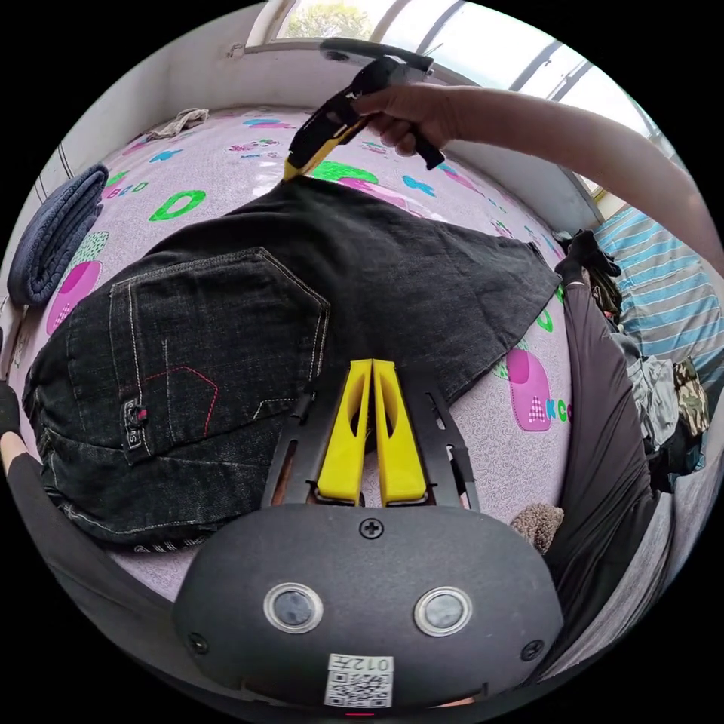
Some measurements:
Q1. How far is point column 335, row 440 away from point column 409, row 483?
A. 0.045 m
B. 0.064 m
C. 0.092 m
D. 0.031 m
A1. D

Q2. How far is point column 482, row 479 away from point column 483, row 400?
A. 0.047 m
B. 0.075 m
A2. B

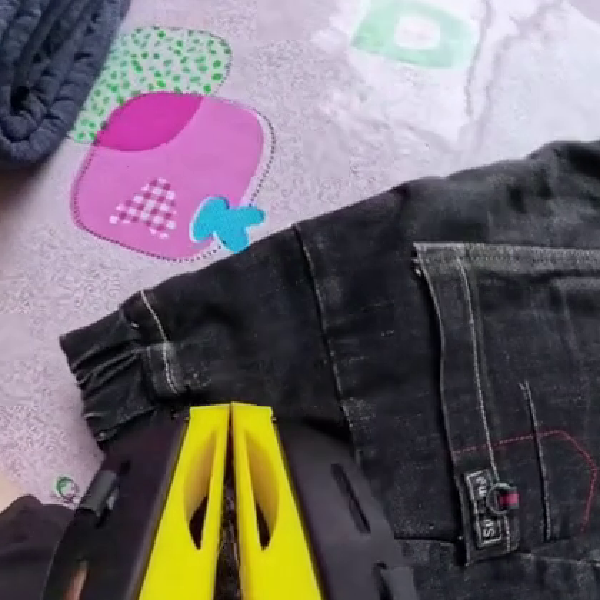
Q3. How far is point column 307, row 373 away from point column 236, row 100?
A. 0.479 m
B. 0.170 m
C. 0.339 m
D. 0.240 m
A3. B

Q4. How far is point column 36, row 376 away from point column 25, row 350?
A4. 0.019 m

